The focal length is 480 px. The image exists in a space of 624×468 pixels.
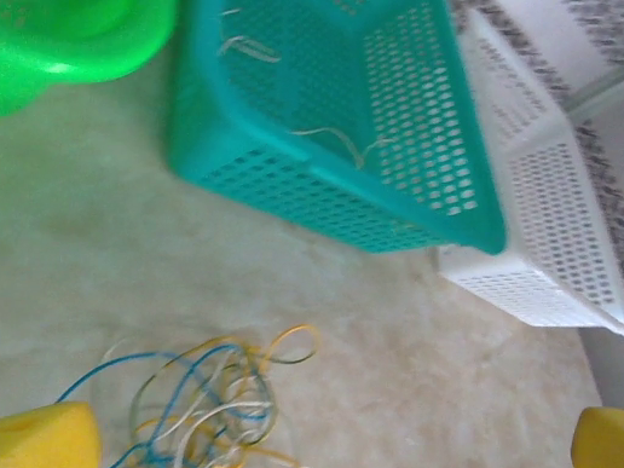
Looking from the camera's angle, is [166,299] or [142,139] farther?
[142,139]

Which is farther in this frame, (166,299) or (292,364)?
(292,364)

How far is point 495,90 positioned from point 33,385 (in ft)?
2.004

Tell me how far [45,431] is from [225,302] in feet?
0.692

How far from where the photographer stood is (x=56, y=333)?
0.222 m

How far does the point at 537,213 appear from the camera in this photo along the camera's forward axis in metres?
0.626

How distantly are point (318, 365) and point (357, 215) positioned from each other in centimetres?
10.4

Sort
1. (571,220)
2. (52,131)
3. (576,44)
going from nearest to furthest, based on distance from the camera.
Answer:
(52,131), (571,220), (576,44)

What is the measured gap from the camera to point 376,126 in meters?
0.463

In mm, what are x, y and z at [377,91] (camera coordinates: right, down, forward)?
(66, -142, 479)

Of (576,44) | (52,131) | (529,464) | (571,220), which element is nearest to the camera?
(52,131)

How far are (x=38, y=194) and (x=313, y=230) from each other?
0.596 feet

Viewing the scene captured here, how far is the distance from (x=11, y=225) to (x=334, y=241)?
0.725ft

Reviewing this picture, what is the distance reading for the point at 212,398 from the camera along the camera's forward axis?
0.851 feet

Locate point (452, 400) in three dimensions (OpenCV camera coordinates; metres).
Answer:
(0.123, 0.145, 0.403)

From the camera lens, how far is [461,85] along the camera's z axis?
419 mm

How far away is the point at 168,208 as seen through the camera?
291mm

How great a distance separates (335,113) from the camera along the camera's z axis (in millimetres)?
450

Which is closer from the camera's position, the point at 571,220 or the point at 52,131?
the point at 52,131

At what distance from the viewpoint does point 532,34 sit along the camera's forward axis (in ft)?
2.270

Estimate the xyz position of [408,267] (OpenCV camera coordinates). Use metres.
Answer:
(0.089, 0.032, 0.437)

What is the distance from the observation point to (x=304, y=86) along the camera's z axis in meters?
0.433

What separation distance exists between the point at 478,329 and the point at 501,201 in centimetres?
15.8
